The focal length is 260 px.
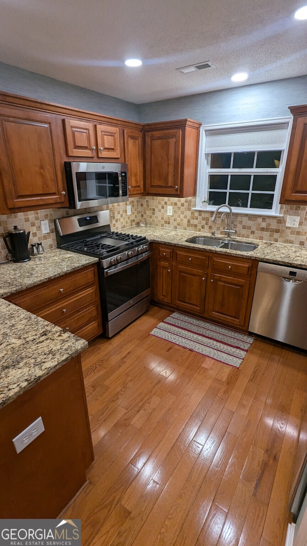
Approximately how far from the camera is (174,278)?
312 cm

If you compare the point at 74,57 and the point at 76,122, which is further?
the point at 76,122

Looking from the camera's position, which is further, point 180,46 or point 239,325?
point 239,325

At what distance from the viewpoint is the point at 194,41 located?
1.72 meters

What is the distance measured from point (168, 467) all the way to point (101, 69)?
9.83 ft

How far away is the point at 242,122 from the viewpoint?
2.81m

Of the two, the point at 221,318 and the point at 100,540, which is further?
the point at 221,318

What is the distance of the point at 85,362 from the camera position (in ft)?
7.89

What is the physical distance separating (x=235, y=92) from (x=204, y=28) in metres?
1.40

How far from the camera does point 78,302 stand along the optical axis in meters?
2.35

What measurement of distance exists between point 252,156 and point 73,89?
6.59 feet

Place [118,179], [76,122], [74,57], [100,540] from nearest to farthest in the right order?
1. [100,540]
2. [74,57]
3. [76,122]
4. [118,179]

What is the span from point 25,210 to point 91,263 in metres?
0.69

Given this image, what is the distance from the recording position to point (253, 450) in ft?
5.45

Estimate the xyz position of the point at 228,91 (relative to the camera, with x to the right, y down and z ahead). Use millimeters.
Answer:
(811, -1961, 2803)

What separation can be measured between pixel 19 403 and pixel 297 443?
1741mm

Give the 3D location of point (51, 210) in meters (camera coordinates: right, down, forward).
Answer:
(-1.02, -0.62, 2.59)

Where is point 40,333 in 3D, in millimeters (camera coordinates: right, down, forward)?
(-539, 286, 1232)

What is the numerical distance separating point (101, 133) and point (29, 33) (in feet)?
3.31

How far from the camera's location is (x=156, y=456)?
162cm

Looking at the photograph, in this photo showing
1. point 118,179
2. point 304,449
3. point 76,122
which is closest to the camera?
point 304,449

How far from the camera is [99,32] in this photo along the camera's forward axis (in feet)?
5.30

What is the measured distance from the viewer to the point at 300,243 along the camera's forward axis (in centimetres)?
274
